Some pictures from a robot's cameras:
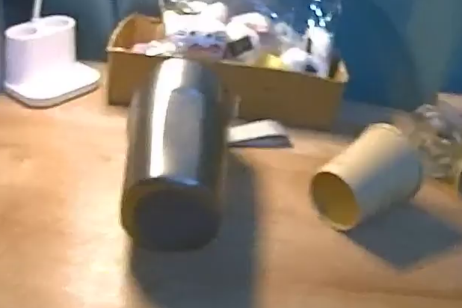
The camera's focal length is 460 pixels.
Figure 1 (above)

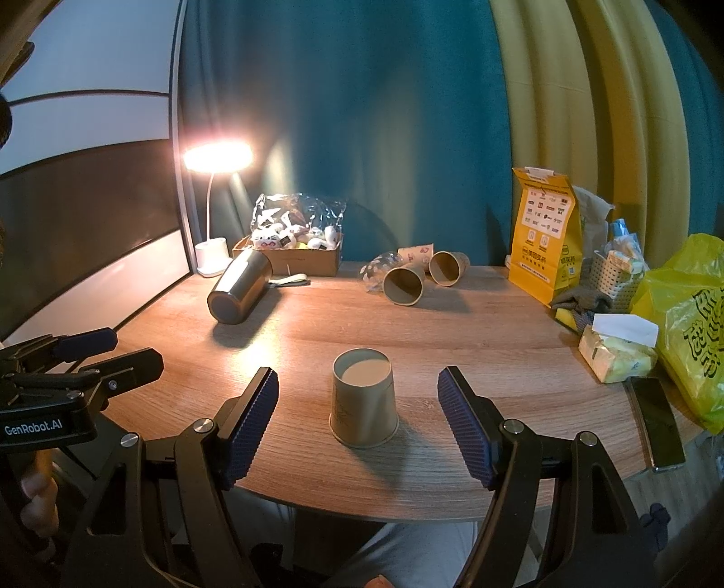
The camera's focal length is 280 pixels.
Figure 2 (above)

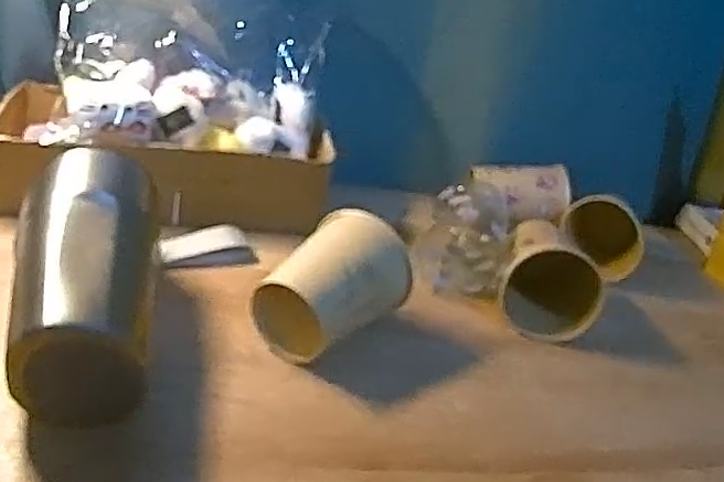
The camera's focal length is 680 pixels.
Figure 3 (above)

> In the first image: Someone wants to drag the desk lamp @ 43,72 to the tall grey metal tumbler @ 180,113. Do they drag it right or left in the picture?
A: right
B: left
A
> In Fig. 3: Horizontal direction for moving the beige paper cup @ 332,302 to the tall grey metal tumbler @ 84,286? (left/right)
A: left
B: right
A
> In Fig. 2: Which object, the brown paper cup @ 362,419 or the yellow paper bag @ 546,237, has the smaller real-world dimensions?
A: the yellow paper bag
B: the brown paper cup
B
